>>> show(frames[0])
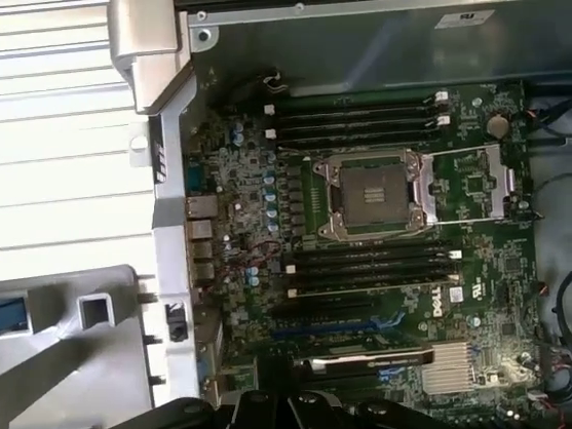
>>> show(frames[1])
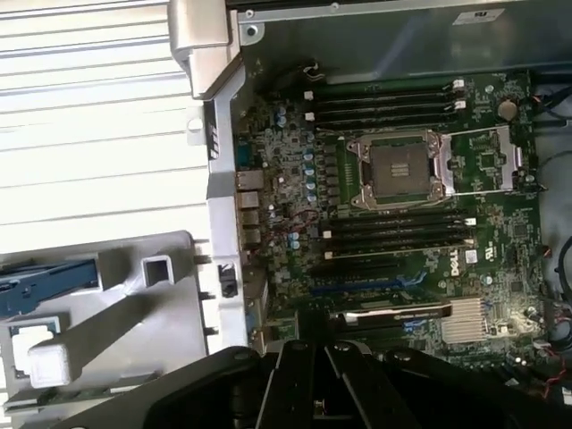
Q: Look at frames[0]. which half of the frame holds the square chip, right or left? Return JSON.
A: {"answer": "right"}
